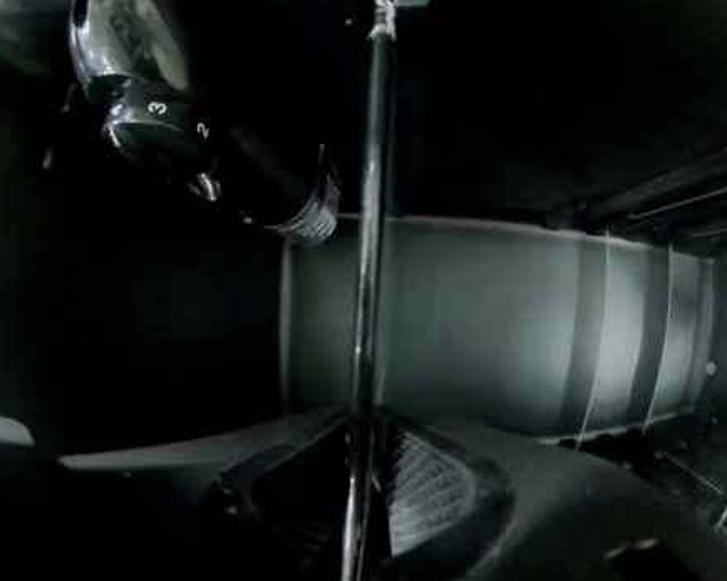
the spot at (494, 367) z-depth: 281 millimeters
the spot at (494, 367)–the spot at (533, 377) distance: 58 millimeters
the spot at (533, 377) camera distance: 277 millimeters
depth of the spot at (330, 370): 294 millimeters
